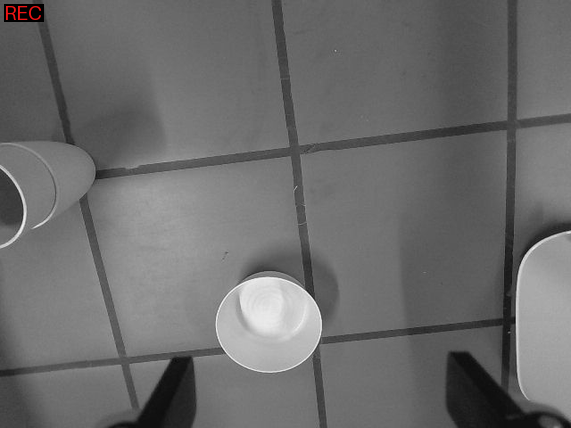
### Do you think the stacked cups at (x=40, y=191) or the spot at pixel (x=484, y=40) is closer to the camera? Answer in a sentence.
The stacked cups at (x=40, y=191) are the nearer one.

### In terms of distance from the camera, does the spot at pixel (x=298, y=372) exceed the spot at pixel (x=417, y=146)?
Yes

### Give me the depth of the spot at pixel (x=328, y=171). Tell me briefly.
Depth: 18.3 inches.

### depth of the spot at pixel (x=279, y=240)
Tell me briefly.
Depth: 19.1 inches.

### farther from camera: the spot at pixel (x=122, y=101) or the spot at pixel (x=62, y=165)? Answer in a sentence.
The spot at pixel (x=122, y=101) sits farther back.

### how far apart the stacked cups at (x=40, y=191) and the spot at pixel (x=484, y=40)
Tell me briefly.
Around 17.6 inches.

